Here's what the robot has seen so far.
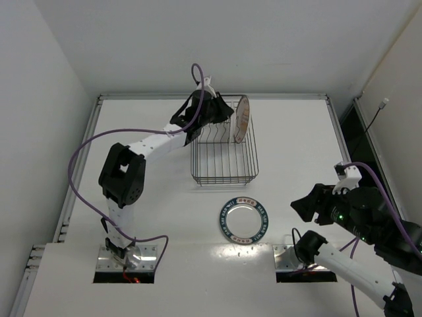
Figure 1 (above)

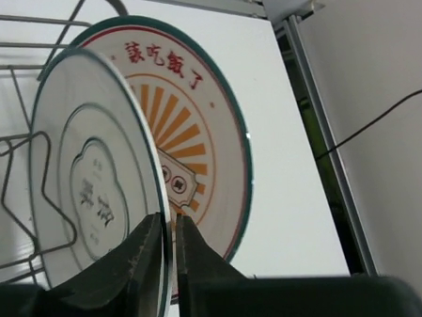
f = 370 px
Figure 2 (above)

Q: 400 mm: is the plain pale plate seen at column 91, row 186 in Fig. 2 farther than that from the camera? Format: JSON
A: {"answer": false}
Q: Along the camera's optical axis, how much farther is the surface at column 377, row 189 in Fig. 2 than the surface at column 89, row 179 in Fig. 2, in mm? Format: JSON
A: {"answer_mm": 593}
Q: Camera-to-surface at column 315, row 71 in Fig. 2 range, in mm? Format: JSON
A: {"answer_mm": 853}
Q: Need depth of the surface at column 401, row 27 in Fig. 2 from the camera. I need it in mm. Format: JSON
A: {"answer_mm": 730}
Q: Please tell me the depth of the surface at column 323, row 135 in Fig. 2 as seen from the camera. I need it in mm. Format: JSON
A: {"answer_mm": 849}
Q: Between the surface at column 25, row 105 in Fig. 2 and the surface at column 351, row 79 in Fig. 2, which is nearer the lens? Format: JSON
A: {"answer": "surface at column 25, row 105 in Fig. 2"}
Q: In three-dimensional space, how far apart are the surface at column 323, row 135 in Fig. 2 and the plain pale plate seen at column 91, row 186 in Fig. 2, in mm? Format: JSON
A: {"answer_mm": 721}
